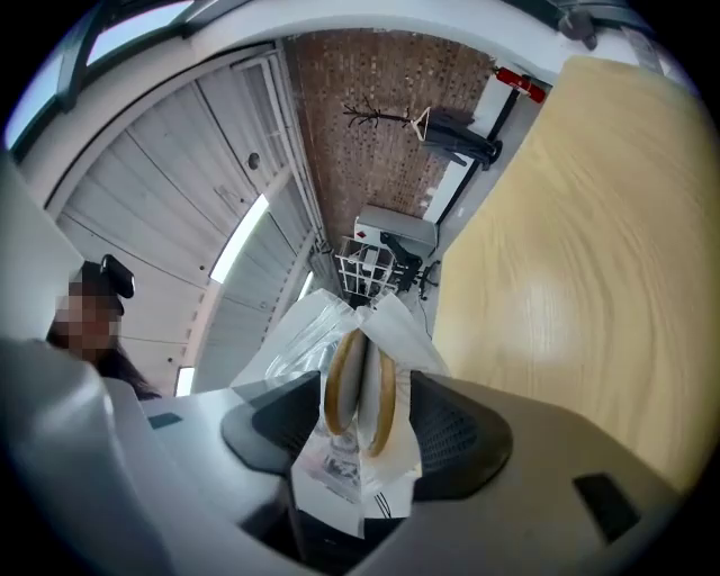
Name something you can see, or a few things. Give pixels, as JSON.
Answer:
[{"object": "person", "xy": [106, 326]}]

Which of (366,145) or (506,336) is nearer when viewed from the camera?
(506,336)

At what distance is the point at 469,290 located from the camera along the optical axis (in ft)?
1.079

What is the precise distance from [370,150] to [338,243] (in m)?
2.944

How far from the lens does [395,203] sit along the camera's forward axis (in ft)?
9.410

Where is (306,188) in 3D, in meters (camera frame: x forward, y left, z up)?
(2.715, 1.002, 1.846)

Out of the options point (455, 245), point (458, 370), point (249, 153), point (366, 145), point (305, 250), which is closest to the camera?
point (458, 370)

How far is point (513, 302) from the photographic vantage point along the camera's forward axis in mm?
194

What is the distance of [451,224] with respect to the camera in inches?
93.60

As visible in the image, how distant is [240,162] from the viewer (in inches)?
61.89

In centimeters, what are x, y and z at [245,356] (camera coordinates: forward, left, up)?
(281.5, 226.7, -127.8)

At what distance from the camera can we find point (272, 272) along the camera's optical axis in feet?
10.519

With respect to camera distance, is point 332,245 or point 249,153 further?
point 332,245

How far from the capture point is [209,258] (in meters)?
1.669

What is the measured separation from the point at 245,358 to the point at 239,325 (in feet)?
2.676

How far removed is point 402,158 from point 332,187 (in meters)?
1.442

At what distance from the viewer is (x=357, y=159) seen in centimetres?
224.0

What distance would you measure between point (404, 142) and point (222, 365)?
4305mm
